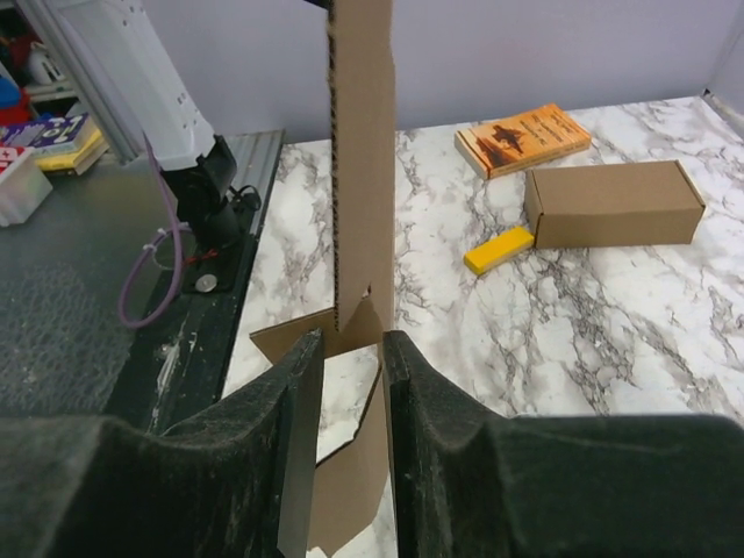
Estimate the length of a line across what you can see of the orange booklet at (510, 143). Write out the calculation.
Real size ≈ 17.9 cm
Edges: (465, 157), (576, 124)
Size in pixels = √((576 - 465)² + (157 - 124)²) = 116 px
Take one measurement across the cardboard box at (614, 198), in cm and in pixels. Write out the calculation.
Real size ≈ 10.3 cm
Edges: (613, 165), (616, 246)
Size in pixels = √((616 - 613)² + (246 - 165)²) = 81 px
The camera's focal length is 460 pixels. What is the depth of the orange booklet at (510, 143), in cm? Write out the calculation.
Distance = focal length · real size / size in pixels = 460 · 17.9 / 116 = 71.0 cm
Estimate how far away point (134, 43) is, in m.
0.436
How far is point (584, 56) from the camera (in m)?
0.739
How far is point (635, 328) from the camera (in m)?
0.474
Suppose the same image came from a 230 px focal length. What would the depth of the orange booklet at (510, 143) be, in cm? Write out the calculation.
Distance = focal length · real size / size in pixels = 230 · 17.9 / 116 = 35.5 cm
